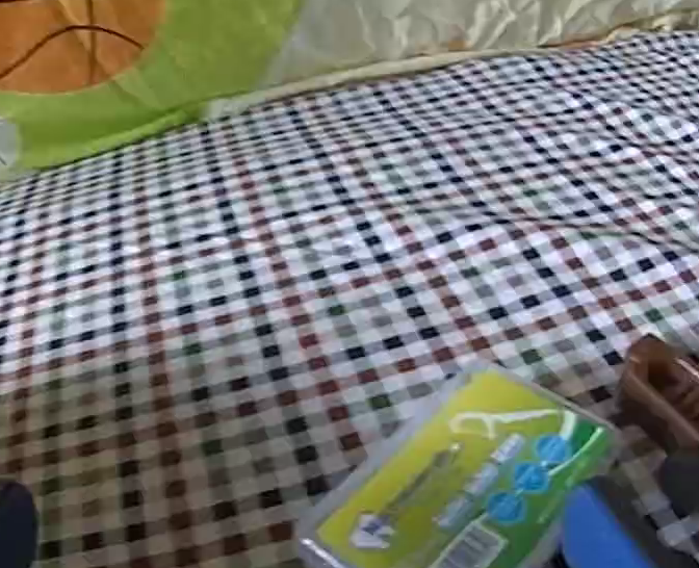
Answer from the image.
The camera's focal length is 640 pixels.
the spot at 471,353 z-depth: 8.5 inches.
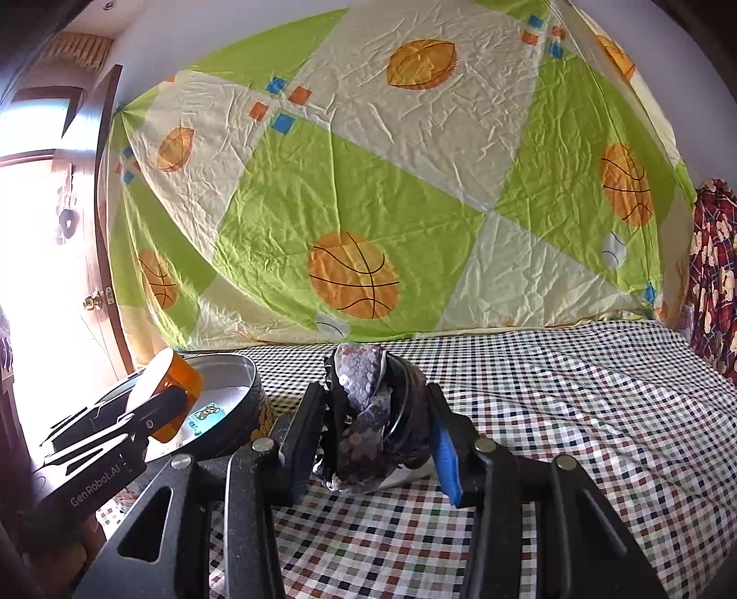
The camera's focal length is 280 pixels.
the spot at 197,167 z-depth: 18.1 inches.
